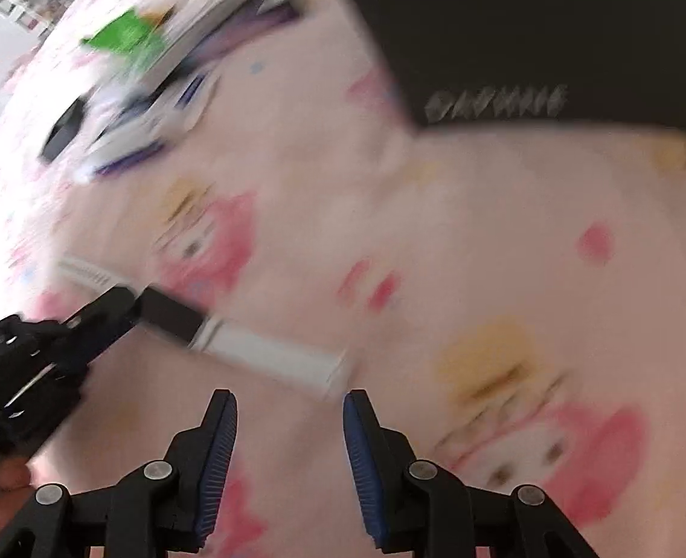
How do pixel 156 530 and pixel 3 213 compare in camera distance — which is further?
pixel 3 213

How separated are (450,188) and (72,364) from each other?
196 mm

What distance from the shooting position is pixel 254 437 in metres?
0.149

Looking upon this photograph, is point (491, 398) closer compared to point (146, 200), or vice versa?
point (491, 398)

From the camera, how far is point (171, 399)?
16.7 cm

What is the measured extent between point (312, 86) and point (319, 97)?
1.3 cm

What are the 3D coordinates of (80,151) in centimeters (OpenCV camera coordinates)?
(-26.1, -13.8, 29.5)

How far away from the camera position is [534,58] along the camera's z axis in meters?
0.125

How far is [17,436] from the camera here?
0.123m

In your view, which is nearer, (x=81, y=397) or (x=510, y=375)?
(x=510, y=375)

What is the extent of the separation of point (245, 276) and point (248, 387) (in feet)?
0.176

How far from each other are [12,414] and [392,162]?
234mm

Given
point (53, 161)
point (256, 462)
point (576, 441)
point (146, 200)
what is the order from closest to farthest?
point (576, 441) < point (256, 462) < point (146, 200) < point (53, 161)

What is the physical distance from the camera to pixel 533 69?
0.131 metres

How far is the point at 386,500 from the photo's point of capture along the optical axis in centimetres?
6.8

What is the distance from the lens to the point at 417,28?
0.413 ft

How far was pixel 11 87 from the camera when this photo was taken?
1.300 metres

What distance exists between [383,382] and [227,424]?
0.064 meters

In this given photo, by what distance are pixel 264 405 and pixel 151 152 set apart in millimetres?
206

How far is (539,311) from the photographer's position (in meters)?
0.126

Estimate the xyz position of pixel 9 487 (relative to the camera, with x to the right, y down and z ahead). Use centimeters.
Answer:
(-15.0, 9.6, 9.8)

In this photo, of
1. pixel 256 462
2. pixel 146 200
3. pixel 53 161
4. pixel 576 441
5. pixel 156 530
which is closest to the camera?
pixel 156 530

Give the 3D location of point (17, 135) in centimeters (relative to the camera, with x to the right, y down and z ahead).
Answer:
(-58.2, -28.4, 45.1)
